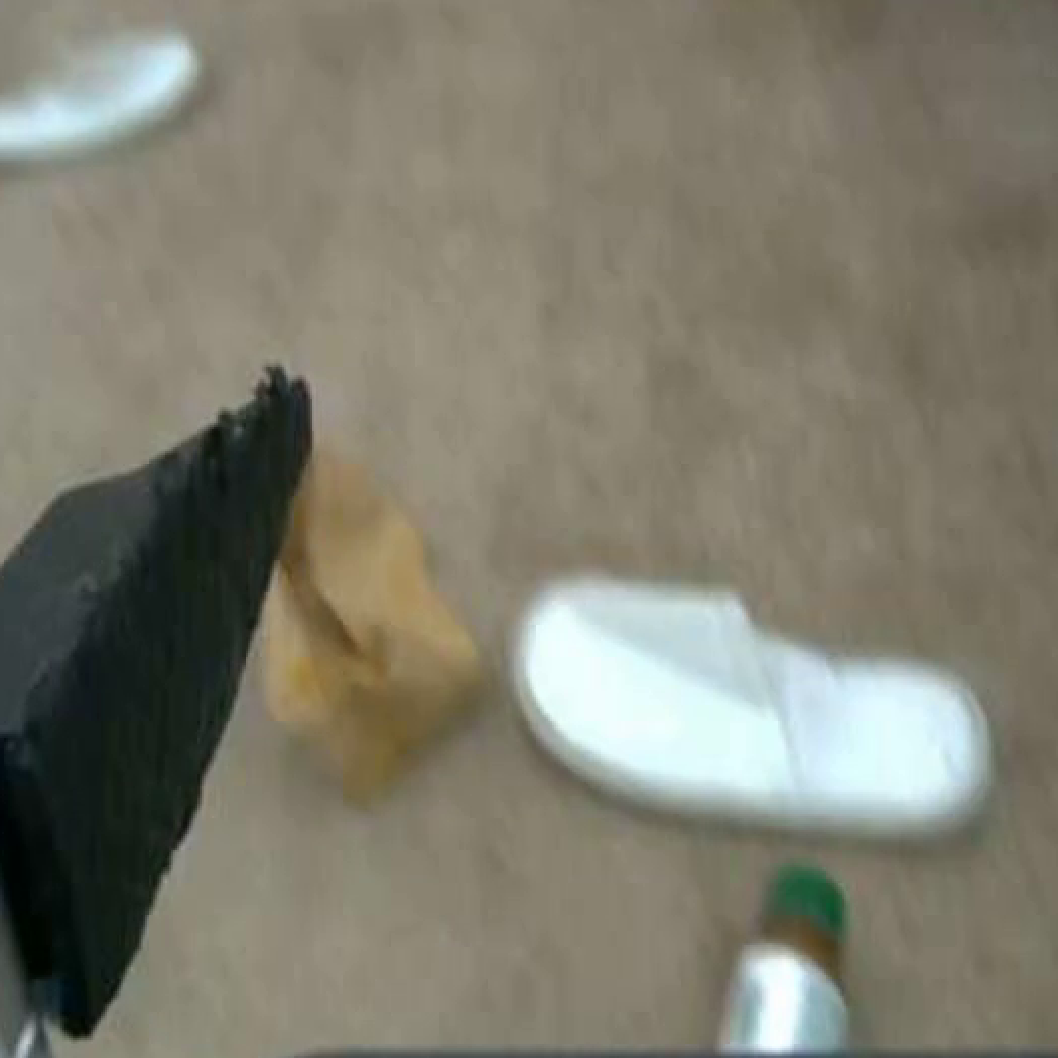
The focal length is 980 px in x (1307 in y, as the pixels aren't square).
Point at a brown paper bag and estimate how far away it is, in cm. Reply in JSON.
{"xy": [361, 635], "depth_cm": 56.6}
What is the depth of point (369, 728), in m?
0.52
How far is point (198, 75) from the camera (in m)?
1.04
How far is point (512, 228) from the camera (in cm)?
87.4
